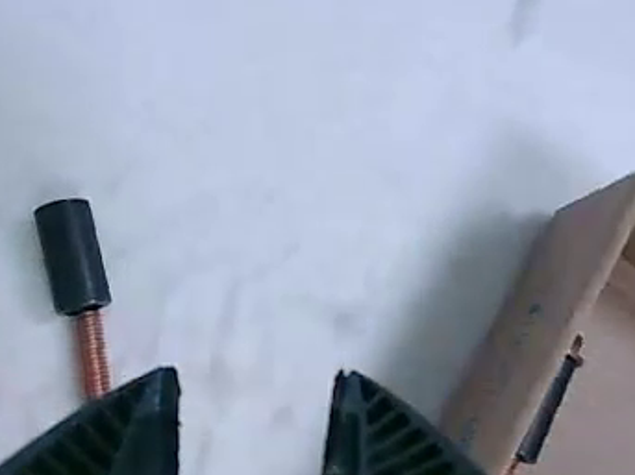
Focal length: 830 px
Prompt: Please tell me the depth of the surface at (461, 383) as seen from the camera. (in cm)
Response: approx. 28.0 cm

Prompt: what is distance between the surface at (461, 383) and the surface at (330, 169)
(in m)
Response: approx. 0.084 m

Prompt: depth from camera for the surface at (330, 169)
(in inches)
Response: approx. 11.3 in

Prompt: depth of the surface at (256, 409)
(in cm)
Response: approx. 26.5 cm

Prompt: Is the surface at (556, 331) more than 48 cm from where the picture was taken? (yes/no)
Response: no

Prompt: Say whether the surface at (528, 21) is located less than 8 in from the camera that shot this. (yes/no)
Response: no

